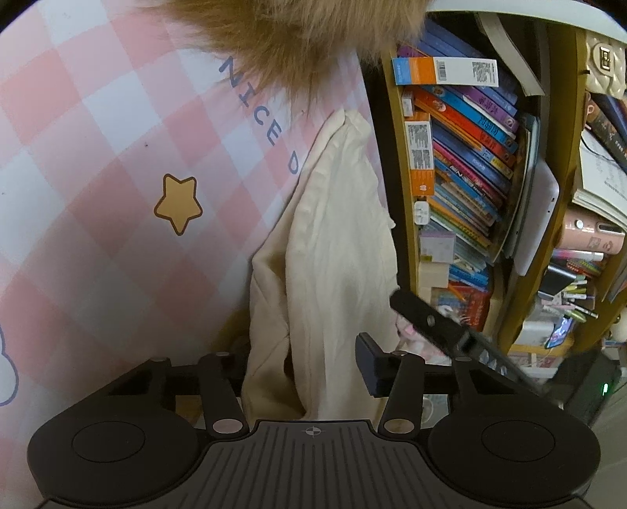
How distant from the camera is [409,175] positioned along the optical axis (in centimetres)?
44.8

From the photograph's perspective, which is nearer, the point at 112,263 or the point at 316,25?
the point at 112,263

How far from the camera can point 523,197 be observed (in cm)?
40.4

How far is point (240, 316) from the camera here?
15.3 cm

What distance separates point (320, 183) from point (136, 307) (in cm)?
15.1

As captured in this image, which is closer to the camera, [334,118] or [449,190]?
[334,118]

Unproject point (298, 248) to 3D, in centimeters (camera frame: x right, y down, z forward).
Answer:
(-0.9, -1.1, 15.9)

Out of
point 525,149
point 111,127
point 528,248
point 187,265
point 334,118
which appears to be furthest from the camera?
point 528,248

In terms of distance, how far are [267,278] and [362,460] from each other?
11.3cm

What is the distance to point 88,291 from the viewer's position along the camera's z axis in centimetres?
7.6

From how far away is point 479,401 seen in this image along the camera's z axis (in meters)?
0.064

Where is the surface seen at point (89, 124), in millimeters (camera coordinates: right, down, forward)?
(-75, -48, 67)

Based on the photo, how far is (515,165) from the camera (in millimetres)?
410

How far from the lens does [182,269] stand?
0.116 metres

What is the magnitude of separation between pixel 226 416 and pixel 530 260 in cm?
55.2

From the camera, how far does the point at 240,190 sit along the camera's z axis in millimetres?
145

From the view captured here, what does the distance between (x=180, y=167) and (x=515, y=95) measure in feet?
1.648

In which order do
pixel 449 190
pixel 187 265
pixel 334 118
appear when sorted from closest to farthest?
pixel 187 265, pixel 334 118, pixel 449 190

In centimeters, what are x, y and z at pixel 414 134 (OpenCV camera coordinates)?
(15.2, -20.6, 39.6)

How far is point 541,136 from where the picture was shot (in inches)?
14.27

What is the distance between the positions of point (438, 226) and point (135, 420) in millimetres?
616

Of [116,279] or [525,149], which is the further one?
[525,149]

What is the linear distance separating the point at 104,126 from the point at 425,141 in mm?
434
